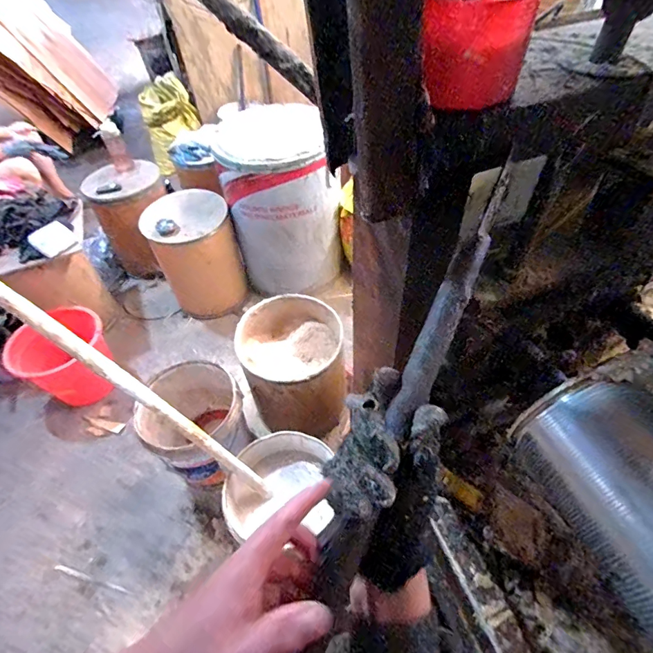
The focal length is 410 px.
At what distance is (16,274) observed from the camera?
4.720 feet

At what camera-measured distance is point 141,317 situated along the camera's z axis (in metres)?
1.826

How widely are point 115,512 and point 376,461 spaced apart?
129.4 cm

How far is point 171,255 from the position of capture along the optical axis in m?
1.792

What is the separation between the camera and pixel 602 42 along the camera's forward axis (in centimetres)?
39.4

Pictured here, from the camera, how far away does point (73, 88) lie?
2237 millimetres

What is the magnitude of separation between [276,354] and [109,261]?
1.076 metres

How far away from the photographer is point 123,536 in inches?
48.53

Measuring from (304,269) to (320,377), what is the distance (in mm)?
693

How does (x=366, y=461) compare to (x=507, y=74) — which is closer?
(x=366, y=461)

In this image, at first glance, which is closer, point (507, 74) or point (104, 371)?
point (507, 74)

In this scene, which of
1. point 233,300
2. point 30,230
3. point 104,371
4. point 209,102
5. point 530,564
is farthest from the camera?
point 209,102

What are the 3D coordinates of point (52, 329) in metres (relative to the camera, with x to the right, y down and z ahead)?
(-0.548, 0.006, 0.829)

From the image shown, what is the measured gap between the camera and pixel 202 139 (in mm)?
1903

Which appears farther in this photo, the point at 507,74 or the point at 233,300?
the point at 233,300

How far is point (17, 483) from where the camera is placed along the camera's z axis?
4.518 ft

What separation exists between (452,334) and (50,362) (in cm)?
160.1

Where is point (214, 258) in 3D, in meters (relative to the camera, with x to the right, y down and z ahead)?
(-0.468, -0.285, 1.732)

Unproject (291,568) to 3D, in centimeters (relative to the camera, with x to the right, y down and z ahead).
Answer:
(-2.6, 17.8, 30.4)

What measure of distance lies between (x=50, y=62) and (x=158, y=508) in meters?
2.232

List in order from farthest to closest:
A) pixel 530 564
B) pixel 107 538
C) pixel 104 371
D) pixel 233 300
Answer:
pixel 233 300
pixel 107 538
pixel 104 371
pixel 530 564

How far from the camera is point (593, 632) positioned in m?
0.669

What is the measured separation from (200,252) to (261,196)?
40.3 centimetres
